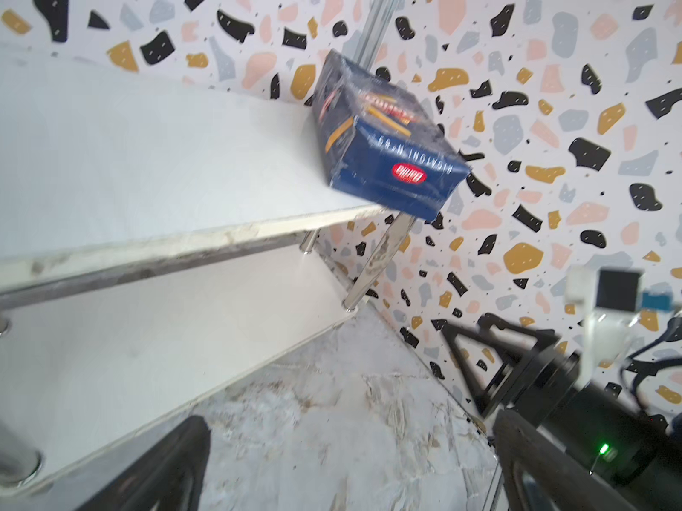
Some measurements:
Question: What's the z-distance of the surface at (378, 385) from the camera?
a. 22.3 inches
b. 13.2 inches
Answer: a.

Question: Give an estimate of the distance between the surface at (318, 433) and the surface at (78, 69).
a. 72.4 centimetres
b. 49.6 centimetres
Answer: b.

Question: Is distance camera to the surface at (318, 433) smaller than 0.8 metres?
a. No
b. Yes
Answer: b.

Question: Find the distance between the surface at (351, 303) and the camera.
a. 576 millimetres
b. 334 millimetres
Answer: a.

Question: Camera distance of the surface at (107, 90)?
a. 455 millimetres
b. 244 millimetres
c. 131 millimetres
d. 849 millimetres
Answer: b.

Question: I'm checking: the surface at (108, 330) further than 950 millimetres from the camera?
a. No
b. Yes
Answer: a.

